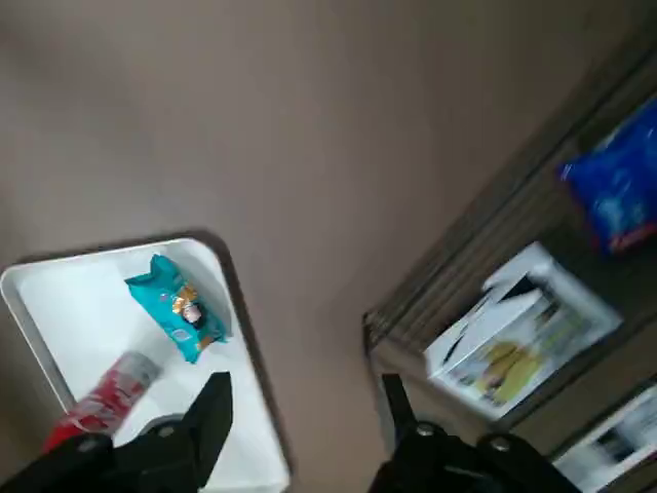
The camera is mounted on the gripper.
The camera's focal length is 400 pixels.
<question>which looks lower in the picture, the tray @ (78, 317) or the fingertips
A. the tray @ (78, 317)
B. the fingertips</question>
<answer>B</answer>
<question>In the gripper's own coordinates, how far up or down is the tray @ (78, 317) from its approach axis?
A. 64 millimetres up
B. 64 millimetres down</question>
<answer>B</answer>
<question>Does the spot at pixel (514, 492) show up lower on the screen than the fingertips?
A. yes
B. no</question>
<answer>A</answer>
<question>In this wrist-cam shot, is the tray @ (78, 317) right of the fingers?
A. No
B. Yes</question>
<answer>A</answer>
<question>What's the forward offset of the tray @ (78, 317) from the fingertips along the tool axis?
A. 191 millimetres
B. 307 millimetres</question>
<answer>B</answer>
